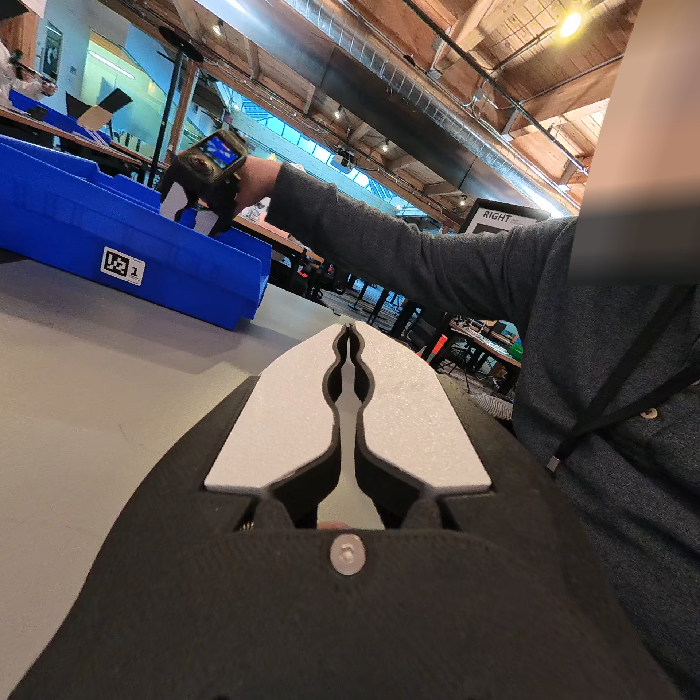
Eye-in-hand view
If I'm looking through this camera, how far away is the grey table at (94,378)?
Answer: 212 millimetres
If I'm looking through this camera, how far away is the surface at (49,392)?
Answer: 186 millimetres
If I'm looking through this camera, how far away is the surface at (68,372)?
Answer: 207 millimetres
If I'm looking through this camera, how far away is the dark grey knitted sleeve at (397,257)?
Answer: 500 millimetres
If I'm looking through this camera, how far away is the surface at (211,291)?
Answer: 354 millimetres
If I'm looking through this camera, how far away is the surface at (448,450)?
Answer: 71 millimetres
Report the point-to-point distance between the dark grey knitted sleeve at (397,257) and the grey table at (94,378).
Answer: 430 millimetres
What's the distance to the surface at (474,115) from the camera position?
Answer: 3656 millimetres
